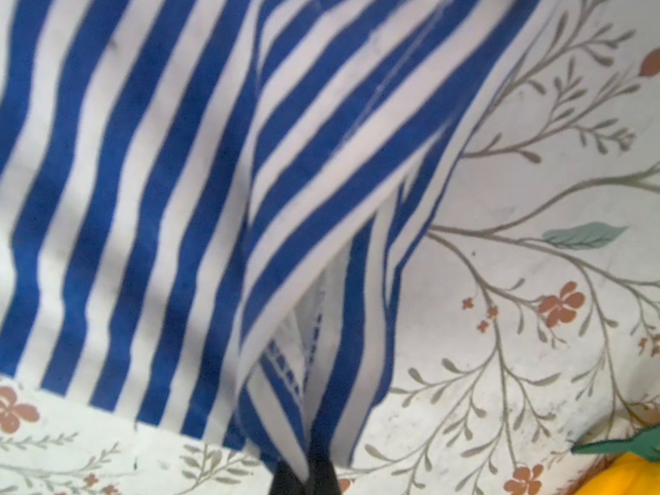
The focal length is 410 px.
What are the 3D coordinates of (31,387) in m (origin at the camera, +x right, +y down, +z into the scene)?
(-0.077, 0.033, 0.101)

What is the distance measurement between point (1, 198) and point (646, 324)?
0.197m

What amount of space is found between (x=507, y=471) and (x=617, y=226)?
9.4 cm

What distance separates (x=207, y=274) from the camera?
10.1cm

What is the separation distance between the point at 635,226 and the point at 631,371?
0.190ft

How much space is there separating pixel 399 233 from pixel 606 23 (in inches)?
2.79

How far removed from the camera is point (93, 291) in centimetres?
9.4

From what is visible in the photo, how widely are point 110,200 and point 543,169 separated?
0.112 m

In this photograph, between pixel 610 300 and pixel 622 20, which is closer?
pixel 622 20

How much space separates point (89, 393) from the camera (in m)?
0.104

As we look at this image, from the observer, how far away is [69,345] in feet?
0.320

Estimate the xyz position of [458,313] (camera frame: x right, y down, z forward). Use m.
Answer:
(0.039, 0.019, 0.129)

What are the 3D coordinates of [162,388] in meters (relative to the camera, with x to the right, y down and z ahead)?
(-0.045, 0.035, 0.108)

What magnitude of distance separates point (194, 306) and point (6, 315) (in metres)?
0.043

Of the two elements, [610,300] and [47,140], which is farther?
[610,300]

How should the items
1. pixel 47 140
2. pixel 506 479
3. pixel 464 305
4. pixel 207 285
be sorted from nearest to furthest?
pixel 47 140
pixel 207 285
pixel 464 305
pixel 506 479

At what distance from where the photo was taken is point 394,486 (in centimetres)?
15.1

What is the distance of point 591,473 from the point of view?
0.180 m

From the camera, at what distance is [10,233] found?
0.279 ft

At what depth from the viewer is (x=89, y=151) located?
8.3 cm

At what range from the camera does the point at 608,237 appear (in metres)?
0.134

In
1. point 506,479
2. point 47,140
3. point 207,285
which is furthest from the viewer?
point 506,479

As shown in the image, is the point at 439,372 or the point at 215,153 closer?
the point at 215,153
